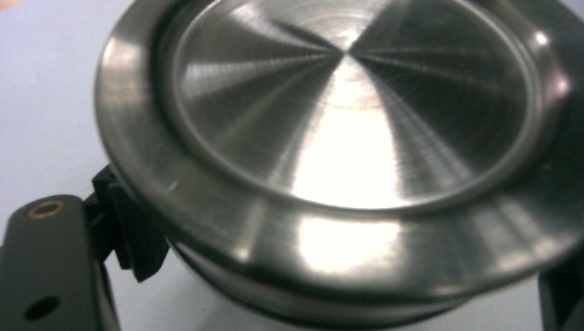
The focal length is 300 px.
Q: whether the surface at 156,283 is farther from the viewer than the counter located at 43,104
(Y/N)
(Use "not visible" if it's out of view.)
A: N.
